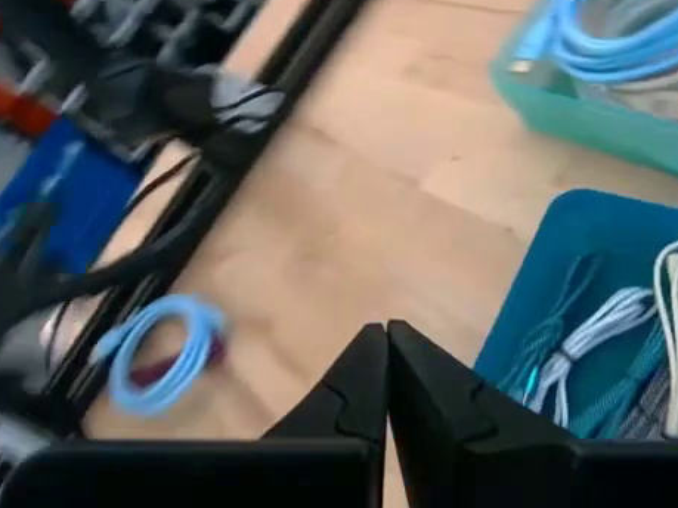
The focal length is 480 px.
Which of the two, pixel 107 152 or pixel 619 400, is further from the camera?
pixel 107 152

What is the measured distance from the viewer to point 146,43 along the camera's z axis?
1.812m

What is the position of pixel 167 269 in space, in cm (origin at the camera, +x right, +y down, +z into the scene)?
(-19.6, 1.8, 54.5)

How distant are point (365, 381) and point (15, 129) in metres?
2.647

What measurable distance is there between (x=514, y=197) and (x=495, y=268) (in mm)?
58

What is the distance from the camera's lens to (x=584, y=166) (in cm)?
34.9

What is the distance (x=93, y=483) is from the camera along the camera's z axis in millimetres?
35

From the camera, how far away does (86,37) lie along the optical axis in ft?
1.364

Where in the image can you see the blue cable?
(157, 353)

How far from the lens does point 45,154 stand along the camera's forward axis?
2.078 metres

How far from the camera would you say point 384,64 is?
495 millimetres

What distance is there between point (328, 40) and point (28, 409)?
1.735 ft

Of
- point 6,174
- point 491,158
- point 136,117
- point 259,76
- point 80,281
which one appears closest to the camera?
point 491,158

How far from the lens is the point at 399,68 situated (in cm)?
48.3

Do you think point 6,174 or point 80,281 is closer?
point 80,281

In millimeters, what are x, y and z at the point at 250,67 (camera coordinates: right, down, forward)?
(-111, -234, 601)

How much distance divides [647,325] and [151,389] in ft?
1.381

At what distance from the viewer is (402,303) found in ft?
1.275
